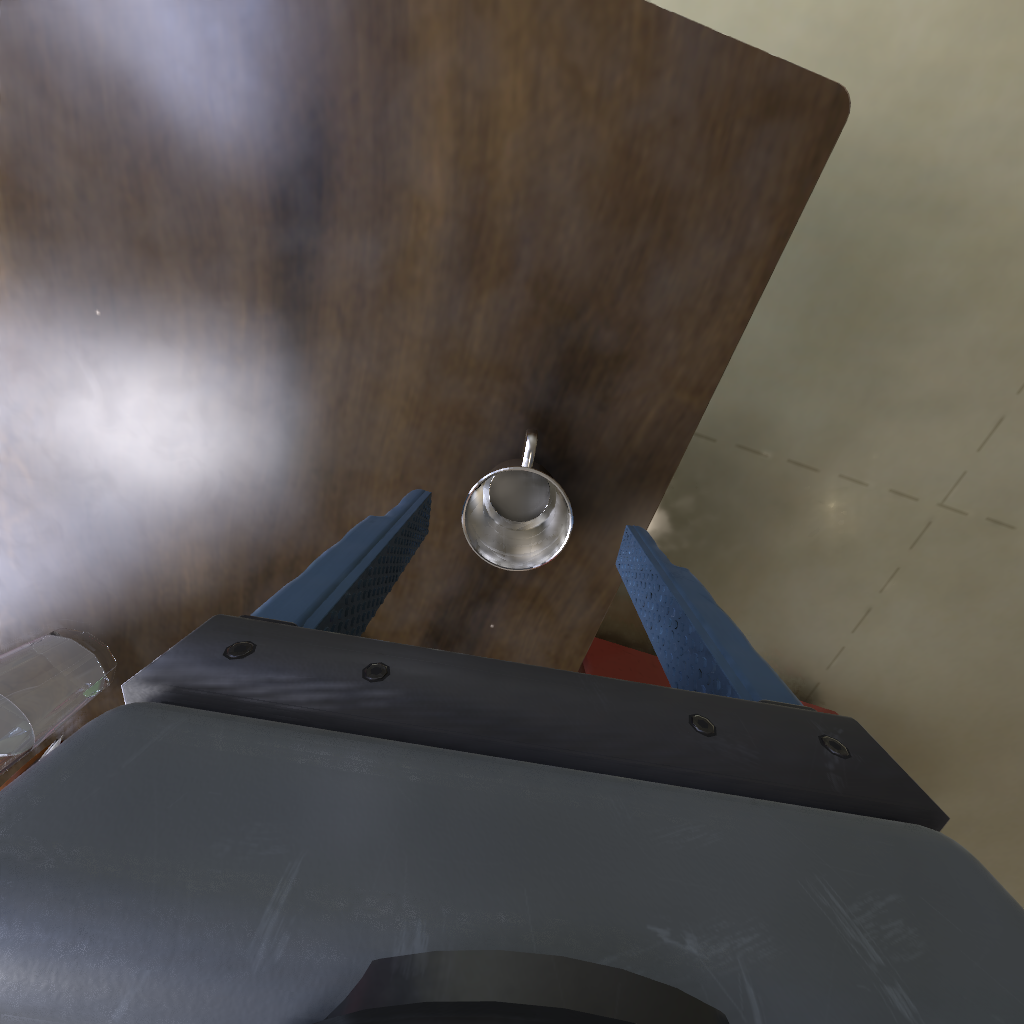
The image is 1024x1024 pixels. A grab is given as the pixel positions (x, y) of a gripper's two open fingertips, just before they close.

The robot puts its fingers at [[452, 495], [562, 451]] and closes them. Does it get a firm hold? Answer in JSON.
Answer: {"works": true}

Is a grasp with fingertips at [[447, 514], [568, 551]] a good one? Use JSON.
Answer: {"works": true}

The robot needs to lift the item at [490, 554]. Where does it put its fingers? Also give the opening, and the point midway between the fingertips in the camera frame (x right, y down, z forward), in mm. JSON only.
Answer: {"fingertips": [[452, 497], [585, 509]], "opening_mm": 83, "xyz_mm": [4, -5, 242]}

